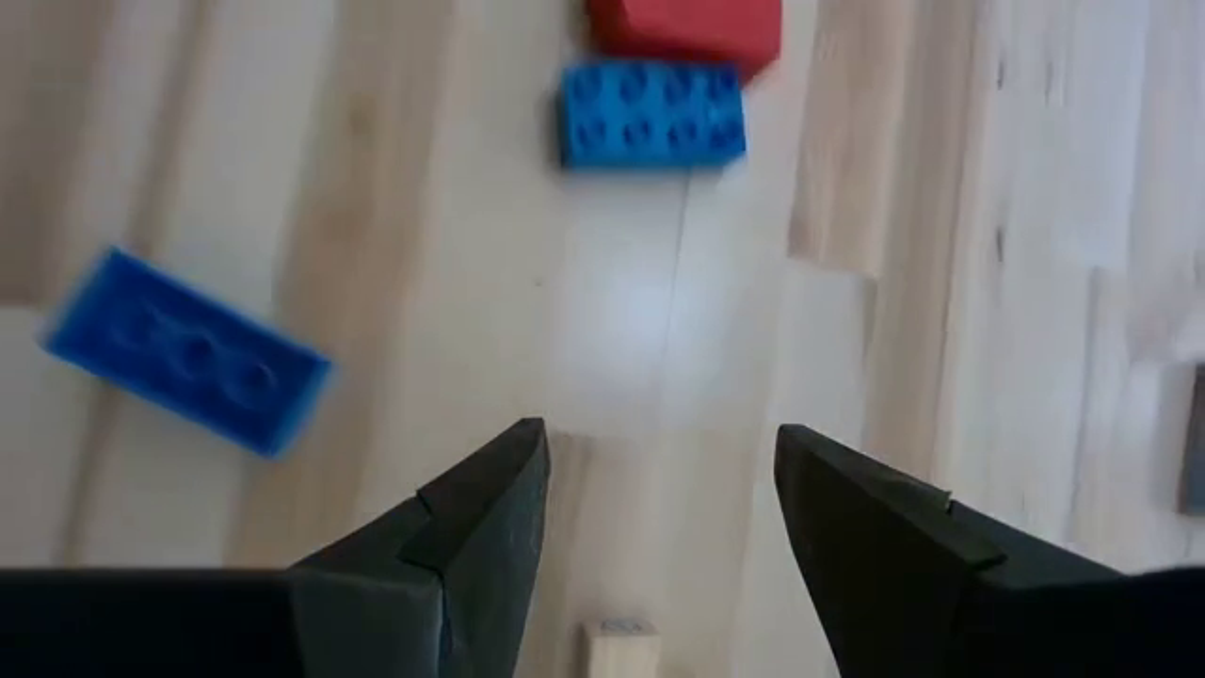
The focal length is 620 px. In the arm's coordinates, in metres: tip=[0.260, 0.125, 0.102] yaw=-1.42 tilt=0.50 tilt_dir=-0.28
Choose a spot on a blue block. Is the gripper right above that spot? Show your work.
Blue block: pixel (144, 332)
Spot straight below the gripper: (572, 422)
Offset right in the picture ~ -0.124 m
Offset up in the picture ~ 0.026 m
Picture right, in the arm's axes = (cos(yaw), sin(yaw)) = (cos(-1.42), sin(-1.42)) = (0.150, -0.989)
Picture up, in the arm's axes = (-sin(yaw), cos(yaw)) = (0.989, 0.150)
Move = offset right * picture right + offset up * picture up = -0.124 * (0.150, -0.989) + 0.026 * (0.989, 0.150) = (0.007, 0.127) m
Goal = tip + move = (0.260, 0.125) + (0.007, 0.127) = (0.267, 0.252) m
Distance to move = sqrt(0.007**2 + 0.127**2) = 0.127 m
Lined up (within 0.02 m)? 0.127 >= 0.02, so no
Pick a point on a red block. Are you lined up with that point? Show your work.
Red block: pixel (712, 31)
Spot straight below the gripper: (572, 422)
Offset right in the picture ~ 0.041 m
Offset up in the picture ~ 0.133 m
Picture right, in the arm's axes = (cos(yaw), sin(yaw)) = (cos(-1.42), sin(-1.42)) = (0.150, -0.989)
Picture up, in the arm's axes = (-sin(yaw), cos(yaw)) = (0.989, 0.150)
Move = offset right * picture right + offset up * picture up = 0.041 * (0.150, -0.989) + 0.133 * (0.989, 0.150) = (0.138, -0.021) m
Goal = tip + move = (0.260, 0.125) + (0.138, -0.021) = (0.398, 0.104) m
Distance to move = sqrt(0.138**2 + (-0.021)**2) = 0.140 m
Lined up (within 0.02 m)? 0.140 >= 0.02, so no
